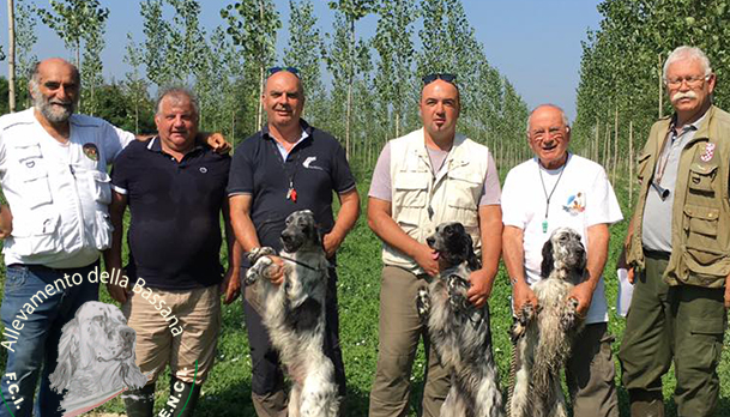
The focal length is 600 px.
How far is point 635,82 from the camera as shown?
19.9m

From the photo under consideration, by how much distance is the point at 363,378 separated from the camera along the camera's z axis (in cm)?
636

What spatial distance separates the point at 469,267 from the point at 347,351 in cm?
337

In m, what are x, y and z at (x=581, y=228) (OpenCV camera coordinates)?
(1.46, 0.13, 4.03)

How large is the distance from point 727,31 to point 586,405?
51.0 feet

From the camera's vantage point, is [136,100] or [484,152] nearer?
[484,152]

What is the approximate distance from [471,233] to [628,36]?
59.4 feet

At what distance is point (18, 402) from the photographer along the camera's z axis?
4.10m

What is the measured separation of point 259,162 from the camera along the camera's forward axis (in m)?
4.44

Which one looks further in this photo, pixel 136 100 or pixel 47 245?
pixel 136 100

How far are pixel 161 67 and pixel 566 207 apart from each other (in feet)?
87.6

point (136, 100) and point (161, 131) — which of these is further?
point (136, 100)

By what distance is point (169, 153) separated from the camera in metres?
4.48

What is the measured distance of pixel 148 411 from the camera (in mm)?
4644

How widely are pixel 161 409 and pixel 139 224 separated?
6.17 ft

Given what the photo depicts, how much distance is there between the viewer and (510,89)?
47.4m

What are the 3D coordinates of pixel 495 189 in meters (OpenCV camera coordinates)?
(0.96, -0.14, 4.41)

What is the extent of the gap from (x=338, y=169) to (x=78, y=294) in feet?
6.69

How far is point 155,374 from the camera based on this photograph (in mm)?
4672

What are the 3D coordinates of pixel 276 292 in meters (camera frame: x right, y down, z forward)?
(-0.61, 0.58, 4.13)

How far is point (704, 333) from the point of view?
13.4 ft
